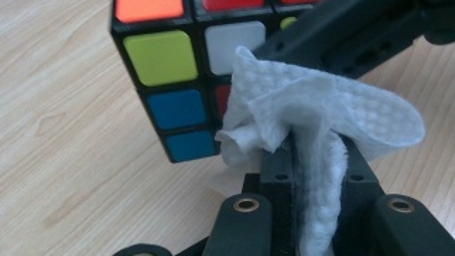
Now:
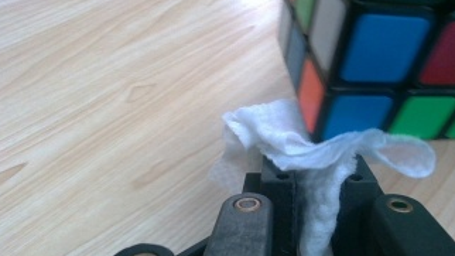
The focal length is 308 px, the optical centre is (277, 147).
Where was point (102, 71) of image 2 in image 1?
[8, 106]
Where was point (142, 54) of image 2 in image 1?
[50, 82]
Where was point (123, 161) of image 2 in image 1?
[34, 200]
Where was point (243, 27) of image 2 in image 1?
hidden
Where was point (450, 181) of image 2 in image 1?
hidden
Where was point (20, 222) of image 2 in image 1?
out of view
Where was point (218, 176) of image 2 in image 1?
[130, 200]
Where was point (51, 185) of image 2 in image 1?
out of view
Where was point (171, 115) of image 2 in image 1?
[83, 143]
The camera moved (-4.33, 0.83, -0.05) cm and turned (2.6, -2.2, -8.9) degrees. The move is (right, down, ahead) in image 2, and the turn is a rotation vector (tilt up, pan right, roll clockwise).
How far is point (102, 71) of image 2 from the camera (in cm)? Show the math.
In image 1: (8, 106)
Lens distortion: small
With the camera's turn undone = (8, 106) rotated by (-2.6, 2.2, 8.9) degrees = (38, 83)
Shift in x = 38 - 102 = -64 px
Pixels from centre = 38 - 277 = -239 px
Depth = (focal length · move right - pixels from centre · move ahead) / shift = (308 · (-4.33) - (-239) · (-0.05)) / (-64) = (-1333.64 - 11.95) / (-64) = -1345.59 / (-64) = 21.0 cm
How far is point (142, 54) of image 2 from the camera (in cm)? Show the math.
In image 1: (50, 82)
Lens distortion: small
With the camera's turn undone = (50, 82) rotated by (-2.6, 2.2, 8.9) degrees = (81, 66)
Shift in x = 81 - 142 = -61 px
Pixels from centre = 81 - 277 = -196 px
Depth = (focal length · move right - pixels from centre · move ahead) / shift = (308 · (-4.33) - (-196) · (-0.05)) / (-61) = (-1333.64 - 9.8) / (-61) = -1343.44 / (-61) = 22.0 cm
